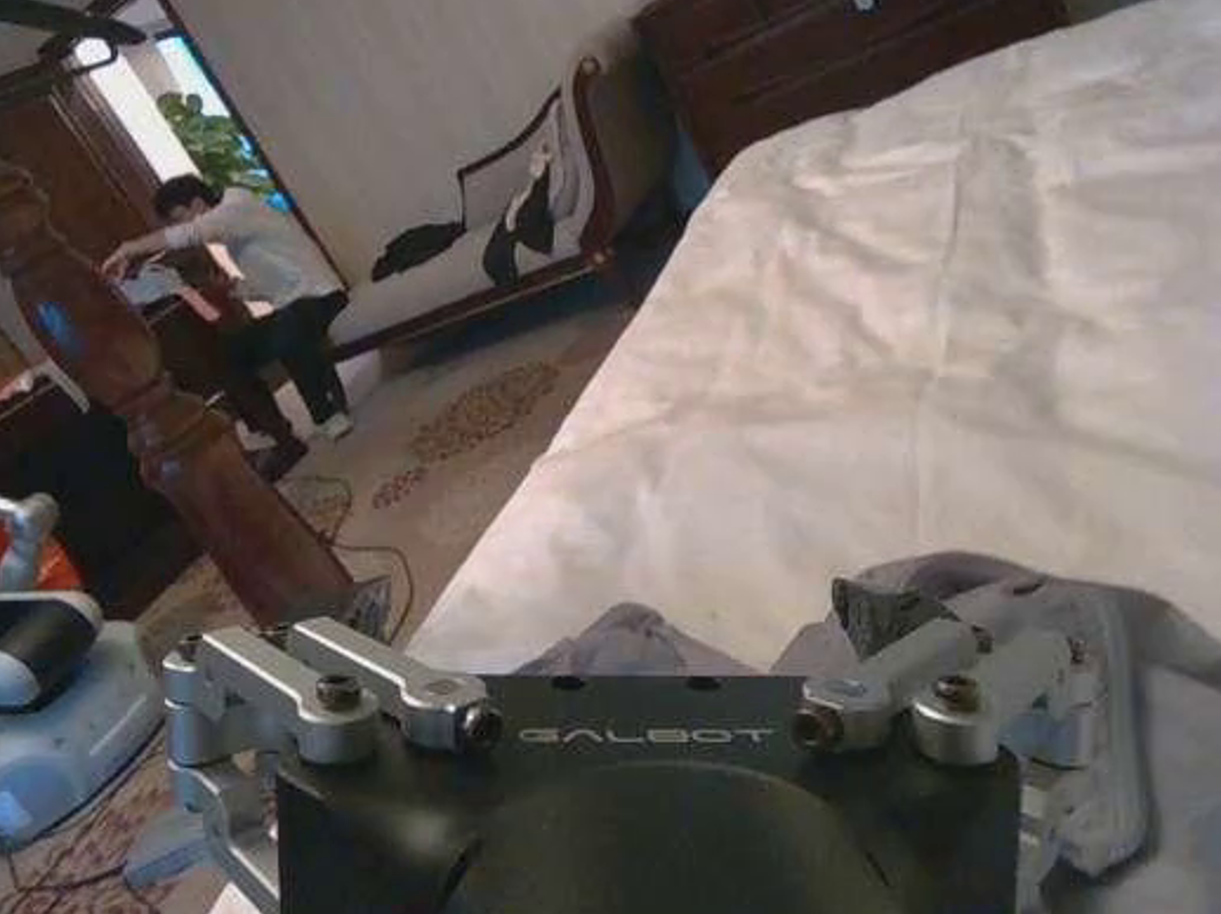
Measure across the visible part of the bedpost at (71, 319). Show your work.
Physical span: about 7.4 cm
Endpoints: (43, 342), (113, 285)
Apparent span = sqrt((113 - 43)^2 + (342 - 285)^2) = 90 px
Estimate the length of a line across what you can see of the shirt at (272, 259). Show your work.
Physical span: about 55.8 cm
Endpoints: (203, 215), (324, 293)
Apparent span = sqrt((324 - 203)^2 + (293 - 215)^2) = 144 px
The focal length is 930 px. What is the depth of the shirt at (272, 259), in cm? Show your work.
Depth = focal length * physical span / apparent span = 930 * 55.8 / 144 = 360.4 cm
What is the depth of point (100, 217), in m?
4.616
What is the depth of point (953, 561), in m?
0.417
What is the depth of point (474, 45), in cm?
376.3
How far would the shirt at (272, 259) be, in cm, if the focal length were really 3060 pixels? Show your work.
Depth = focal length * physical span / apparent span = 3060 * 55.8 / 144 = 1185.8 cm
